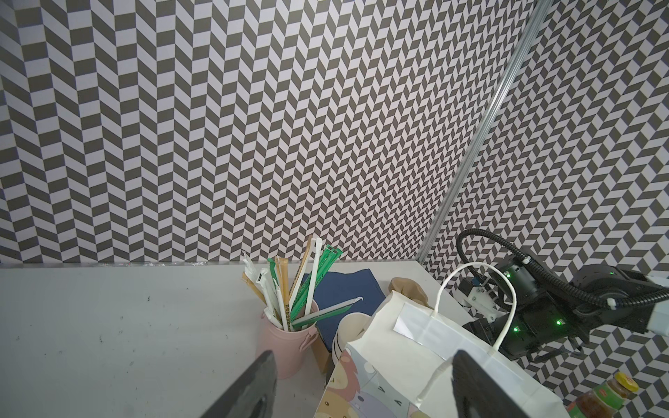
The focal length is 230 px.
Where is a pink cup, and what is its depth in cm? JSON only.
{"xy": [289, 344], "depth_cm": 39.1}
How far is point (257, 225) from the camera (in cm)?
63.9
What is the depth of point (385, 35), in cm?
57.8
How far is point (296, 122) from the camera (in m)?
0.57
